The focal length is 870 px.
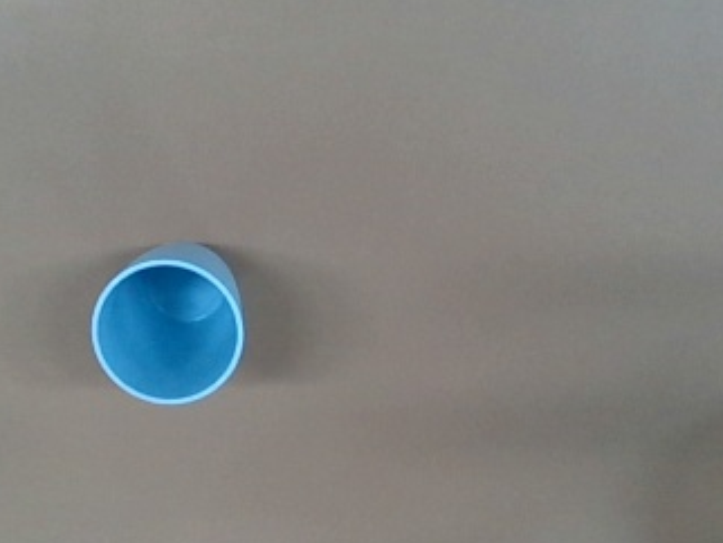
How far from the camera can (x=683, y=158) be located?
555 mm

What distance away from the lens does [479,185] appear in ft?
1.793

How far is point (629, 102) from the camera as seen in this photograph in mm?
544

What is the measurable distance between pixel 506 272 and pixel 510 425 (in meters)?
0.105

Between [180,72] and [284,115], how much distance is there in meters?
0.066

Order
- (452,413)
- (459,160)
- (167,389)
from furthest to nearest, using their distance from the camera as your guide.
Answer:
(452,413), (459,160), (167,389)

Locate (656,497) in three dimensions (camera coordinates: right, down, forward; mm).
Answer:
(202, 156, 610)

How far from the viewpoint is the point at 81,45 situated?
504mm

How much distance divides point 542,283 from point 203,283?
214 millimetres

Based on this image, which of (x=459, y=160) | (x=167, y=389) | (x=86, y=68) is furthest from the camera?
(x=459, y=160)

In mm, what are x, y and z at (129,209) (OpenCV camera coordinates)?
(-144, -38, 529)

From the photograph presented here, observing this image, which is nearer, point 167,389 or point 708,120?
point 167,389

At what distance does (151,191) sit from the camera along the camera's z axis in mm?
528

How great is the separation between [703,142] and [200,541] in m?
0.414

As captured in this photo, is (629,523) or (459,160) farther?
(629,523)

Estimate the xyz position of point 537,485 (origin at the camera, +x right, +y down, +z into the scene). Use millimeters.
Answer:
(120, 147, 600)

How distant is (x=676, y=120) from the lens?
0.549 m

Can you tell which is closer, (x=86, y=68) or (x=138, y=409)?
(x=86, y=68)

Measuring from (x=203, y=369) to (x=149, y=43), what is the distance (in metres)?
0.193

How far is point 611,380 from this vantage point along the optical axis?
23.06 inches

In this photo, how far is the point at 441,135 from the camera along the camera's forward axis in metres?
0.537

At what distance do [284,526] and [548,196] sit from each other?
0.280 meters

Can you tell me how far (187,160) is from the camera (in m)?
0.526
